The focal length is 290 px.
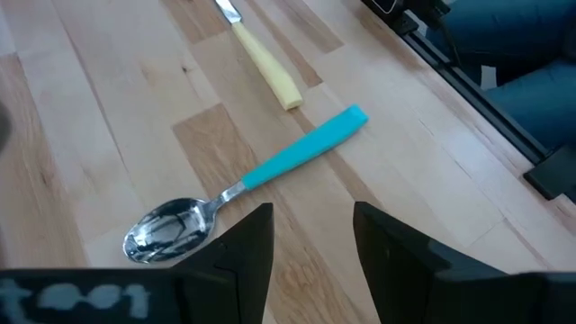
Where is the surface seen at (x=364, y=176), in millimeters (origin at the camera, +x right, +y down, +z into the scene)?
(57, 9, 225)

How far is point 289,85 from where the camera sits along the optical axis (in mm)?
244

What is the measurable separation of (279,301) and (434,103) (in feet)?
0.68

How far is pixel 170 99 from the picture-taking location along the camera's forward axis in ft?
0.81

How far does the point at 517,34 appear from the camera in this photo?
0.42 meters

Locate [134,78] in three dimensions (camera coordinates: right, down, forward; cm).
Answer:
(-13.7, -7.6, 25.6)

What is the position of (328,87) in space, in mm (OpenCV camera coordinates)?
(35, -68, 259)

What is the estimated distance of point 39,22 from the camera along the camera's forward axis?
0.28 meters

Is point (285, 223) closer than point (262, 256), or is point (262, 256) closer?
point (262, 256)

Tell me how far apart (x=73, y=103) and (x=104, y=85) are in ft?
0.10

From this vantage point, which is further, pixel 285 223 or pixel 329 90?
pixel 329 90

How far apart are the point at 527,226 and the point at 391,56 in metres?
0.18

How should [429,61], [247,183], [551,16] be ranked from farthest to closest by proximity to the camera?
[551,16]
[429,61]
[247,183]

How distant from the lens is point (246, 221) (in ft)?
0.28

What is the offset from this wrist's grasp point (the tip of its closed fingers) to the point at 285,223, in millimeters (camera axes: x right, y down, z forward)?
(-13, 23, 98)

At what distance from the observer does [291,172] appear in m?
0.22

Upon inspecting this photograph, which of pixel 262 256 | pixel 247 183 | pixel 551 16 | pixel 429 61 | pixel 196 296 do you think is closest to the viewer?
pixel 196 296

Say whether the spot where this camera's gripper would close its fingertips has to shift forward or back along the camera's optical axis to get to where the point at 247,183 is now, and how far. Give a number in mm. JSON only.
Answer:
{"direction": "forward", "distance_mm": 98}

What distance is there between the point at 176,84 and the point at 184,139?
57 mm

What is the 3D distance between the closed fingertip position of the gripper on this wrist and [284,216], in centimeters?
10.3

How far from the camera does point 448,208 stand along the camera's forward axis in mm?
217

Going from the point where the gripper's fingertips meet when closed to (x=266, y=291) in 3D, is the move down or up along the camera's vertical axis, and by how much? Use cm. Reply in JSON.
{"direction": "down", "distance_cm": 2.0}

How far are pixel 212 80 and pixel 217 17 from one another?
80 mm

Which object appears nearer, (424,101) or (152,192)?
(152,192)

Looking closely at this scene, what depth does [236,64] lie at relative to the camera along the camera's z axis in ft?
0.87

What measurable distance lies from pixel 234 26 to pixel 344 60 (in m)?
0.11

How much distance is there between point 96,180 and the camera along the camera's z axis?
0.22 meters
